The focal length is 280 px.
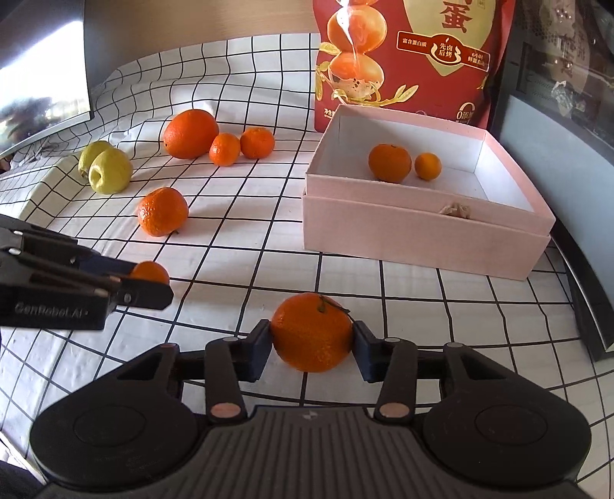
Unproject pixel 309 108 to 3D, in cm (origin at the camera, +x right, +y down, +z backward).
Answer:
(0.0, -23.7, -41.0)

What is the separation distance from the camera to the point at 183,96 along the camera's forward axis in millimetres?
384

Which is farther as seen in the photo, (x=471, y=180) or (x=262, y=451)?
(x=471, y=180)

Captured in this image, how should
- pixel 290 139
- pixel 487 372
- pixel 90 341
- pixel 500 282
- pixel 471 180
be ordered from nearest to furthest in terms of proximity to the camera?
1. pixel 487 372
2. pixel 90 341
3. pixel 500 282
4. pixel 471 180
5. pixel 290 139

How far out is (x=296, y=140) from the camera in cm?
39.5

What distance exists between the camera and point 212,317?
7.31 inches

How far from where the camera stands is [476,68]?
244mm

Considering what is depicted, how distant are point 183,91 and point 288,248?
1.184 ft

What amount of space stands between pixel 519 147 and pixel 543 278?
183 mm

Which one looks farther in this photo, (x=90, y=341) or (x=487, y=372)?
(x=90, y=341)

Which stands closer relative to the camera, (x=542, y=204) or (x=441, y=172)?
(x=542, y=204)

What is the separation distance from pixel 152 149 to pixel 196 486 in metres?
0.491

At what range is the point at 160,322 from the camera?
0.594 feet

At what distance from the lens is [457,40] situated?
0.754 ft

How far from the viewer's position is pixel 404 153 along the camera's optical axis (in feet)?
0.930

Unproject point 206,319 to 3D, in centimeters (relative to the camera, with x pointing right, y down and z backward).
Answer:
(-7.0, 4.1, -18.4)

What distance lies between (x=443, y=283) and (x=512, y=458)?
0.182 meters

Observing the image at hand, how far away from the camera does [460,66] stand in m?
0.250

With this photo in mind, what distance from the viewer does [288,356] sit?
12.3 cm

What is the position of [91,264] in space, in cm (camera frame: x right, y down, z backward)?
(-14.8, 0.4, -15.4)

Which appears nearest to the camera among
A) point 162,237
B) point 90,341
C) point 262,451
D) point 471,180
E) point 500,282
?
point 262,451

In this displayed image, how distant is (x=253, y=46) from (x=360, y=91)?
21.2 cm

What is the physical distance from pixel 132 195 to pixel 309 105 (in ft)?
0.976
